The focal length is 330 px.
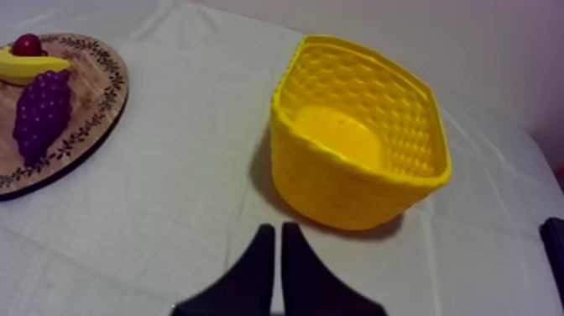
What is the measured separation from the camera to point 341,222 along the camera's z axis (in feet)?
1.002

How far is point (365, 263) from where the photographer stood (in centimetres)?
30.5

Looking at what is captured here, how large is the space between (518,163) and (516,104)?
183mm

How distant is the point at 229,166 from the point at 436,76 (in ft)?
1.667

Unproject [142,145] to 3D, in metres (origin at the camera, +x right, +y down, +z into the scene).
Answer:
(-0.156, -0.014, 0.316)

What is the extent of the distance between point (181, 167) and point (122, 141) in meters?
0.074

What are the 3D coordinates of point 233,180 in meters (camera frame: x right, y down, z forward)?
(-0.058, 0.021, 0.325)

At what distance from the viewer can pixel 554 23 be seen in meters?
0.503

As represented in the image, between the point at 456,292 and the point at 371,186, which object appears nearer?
the point at 371,186

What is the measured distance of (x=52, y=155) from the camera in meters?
0.261

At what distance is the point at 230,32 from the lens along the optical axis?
523 millimetres

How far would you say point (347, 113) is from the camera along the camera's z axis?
17.52 inches

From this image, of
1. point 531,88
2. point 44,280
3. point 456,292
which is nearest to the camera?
point 44,280

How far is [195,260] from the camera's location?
10.09 inches

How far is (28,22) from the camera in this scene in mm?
395

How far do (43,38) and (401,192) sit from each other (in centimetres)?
53.1

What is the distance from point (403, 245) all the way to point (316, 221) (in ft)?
0.338

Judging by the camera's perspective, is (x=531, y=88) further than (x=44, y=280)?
Yes

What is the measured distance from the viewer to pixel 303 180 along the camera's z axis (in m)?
0.278

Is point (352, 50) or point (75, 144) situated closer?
point (75, 144)

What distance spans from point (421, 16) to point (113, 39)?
21.52 inches

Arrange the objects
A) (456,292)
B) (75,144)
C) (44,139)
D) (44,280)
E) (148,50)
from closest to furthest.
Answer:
(44,280)
(44,139)
(75,144)
(456,292)
(148,50)

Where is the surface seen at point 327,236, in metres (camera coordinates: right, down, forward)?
(0.036, 0.076, 0.315)
